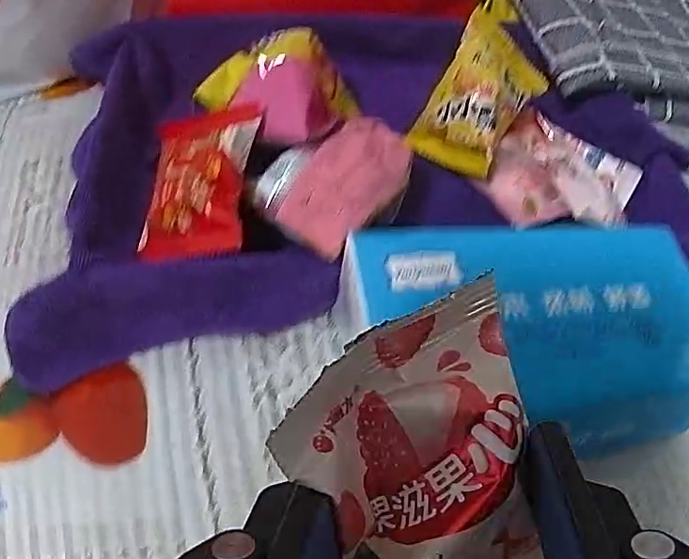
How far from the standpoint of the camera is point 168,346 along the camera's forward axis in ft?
0.81

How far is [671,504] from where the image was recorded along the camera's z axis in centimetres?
21.7

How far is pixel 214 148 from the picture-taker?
0.817 feet

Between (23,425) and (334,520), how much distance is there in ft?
0.59

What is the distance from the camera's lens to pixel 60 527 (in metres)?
0.19

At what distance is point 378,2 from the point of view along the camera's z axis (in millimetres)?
369

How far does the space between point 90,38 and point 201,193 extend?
0.18 m

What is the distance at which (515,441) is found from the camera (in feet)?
0.36

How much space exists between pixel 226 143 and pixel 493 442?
187 mm

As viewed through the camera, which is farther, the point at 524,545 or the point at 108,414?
the point at 108,414

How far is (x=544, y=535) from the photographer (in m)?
0.09

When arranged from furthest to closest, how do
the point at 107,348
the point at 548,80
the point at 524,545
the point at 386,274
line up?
the point at 548,80
the point at 107,348
the point at 386,274
the point at 524,545

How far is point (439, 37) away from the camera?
14.76 inches

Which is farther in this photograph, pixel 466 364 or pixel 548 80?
pixel 548 80

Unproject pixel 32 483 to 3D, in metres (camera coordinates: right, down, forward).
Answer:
(-0.131, 0.081, 0.202)

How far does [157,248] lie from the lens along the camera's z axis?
0.25m

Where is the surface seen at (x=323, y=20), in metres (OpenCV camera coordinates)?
(-0.018, -0.172, 0.358)

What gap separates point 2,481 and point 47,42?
10.25 inches

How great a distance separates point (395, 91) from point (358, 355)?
286 millimetres

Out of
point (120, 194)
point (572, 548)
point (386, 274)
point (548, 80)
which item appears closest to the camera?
point (572, 548)

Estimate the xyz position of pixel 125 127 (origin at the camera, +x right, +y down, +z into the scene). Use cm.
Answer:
(-12.1, -8.2, 29.2)

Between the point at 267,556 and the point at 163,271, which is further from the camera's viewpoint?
the point at 163,271

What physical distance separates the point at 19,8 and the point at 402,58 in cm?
25.9
